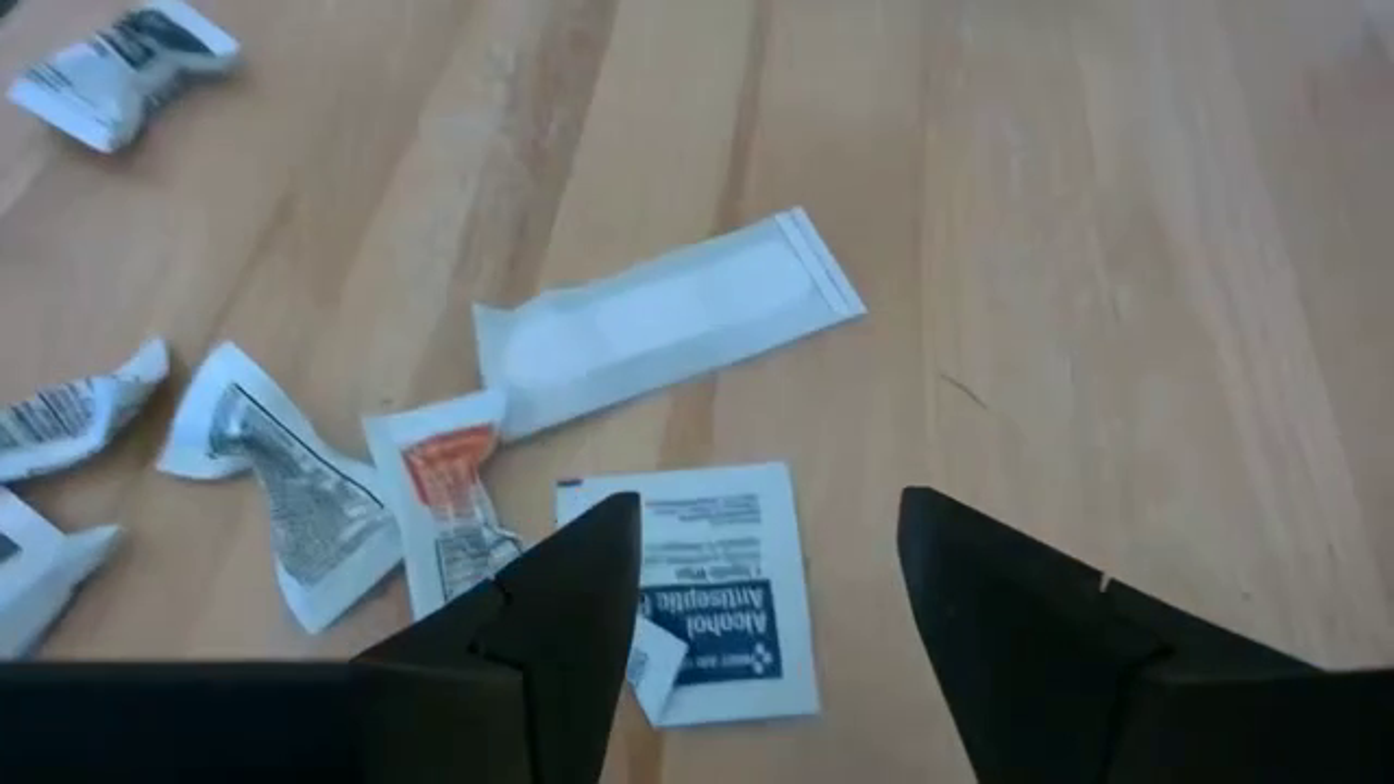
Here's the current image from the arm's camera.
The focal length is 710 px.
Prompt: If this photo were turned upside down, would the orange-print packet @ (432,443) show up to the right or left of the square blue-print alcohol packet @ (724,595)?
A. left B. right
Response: B

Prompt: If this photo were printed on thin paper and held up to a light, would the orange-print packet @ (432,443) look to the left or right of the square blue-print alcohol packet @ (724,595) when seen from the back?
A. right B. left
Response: A

